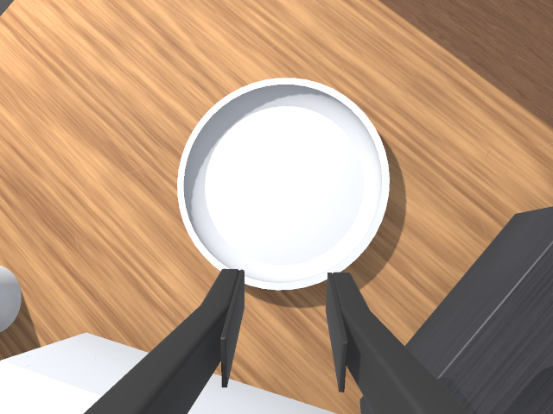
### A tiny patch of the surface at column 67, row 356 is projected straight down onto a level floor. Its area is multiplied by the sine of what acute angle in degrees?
0

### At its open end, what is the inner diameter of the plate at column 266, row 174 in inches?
4.8

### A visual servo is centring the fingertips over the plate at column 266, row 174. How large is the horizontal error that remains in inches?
2.3

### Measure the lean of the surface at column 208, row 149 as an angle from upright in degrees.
55

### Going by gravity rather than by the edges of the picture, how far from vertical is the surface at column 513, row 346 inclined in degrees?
90

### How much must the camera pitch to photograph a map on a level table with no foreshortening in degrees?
11

